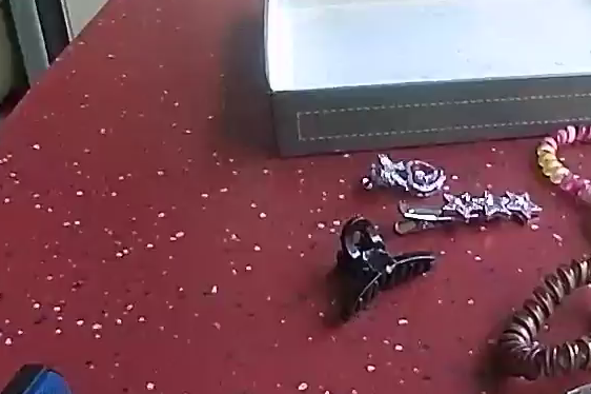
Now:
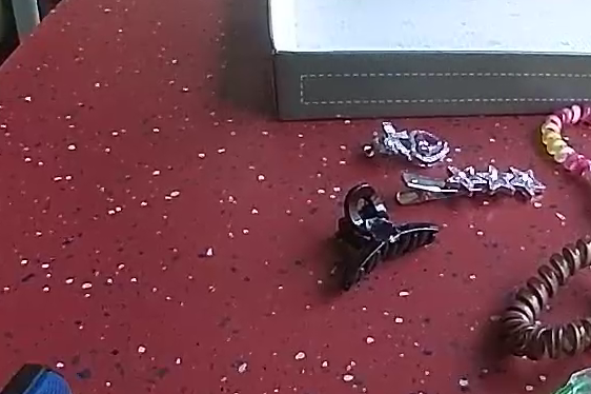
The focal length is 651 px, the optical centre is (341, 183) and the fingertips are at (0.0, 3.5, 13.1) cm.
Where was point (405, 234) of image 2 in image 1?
[402, 264]
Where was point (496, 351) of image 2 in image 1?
[494, 373]
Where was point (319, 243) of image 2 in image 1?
[320, 277]
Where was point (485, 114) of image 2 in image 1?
[481, 140]
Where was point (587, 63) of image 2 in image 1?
[580, 83]
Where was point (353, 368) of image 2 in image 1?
out of view
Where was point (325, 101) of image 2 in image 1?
[323, 137]
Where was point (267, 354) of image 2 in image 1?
[271, 386]
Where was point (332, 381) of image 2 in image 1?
out of view
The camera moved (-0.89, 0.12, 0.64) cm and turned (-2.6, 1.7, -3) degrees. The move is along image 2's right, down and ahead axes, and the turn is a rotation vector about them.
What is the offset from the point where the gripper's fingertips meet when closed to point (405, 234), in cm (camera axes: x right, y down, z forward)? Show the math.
Same point in image 1: (402, 264)
Lens distortion: small
Without the rotation = (402, 264) rotated by (2.6, -1.7, 3) degrees = (379, 237)
Shift in x = 379 - 405 = -26 px
Pixels from centre = 379 - 341 = 38 px
Depth = (focal length * move right - pixels from centre * move ahead) / shift = (651 * (-0.89) - 38 * 0.64) / (-26) = (-579.39 - 24.32) / (-26) = -603.71 / (-26) = 23.2 cm
Right of the camera = (x - centre x) * depth / focal length = (405 - 341) * 23.2 / 651 = 2.3 cm
Down from the camera = (y - centre y) * depth / focal length = (234 - 183) * 23.2 / 651 = 1.8 cm
Offset = (right, down, depth) - fingertips = (2.3, 1.8, 23.2) - (0.0, 3.5, 13.1) = (2.3, -1.7, 10.1) cm
Between the fingers? no
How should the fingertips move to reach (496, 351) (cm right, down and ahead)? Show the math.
Same point in image 1: (494, 373)
Lens distortion: noticeable, but triangulation still works here
Without the rotation = (494, 373) rotated by (2.6, -1.7, 3) degrees = (463, 347)
Shift in x = 463 - 496 = -33 px
Pixels from centre = 463 - 341 = 122 px
Depth = (focal length * move right - pixels from centre * move ahead) / shift = (651 * (-0.89) - 122 * 0.64) / (-33) = (-579.39 - 78.08) / (-33) = -657.47 / (-33) = 19.9 cm
Right of the camera: about 5.0 cm
Down from the camera: about 5.3 cm
Offset = (right, down, depth) - fingertips = (5.0, 5.3, 19.9) - (0.0, 3.5, 13.1) = (5.0, 1.8, 6.8) cm
Between the fingers? no
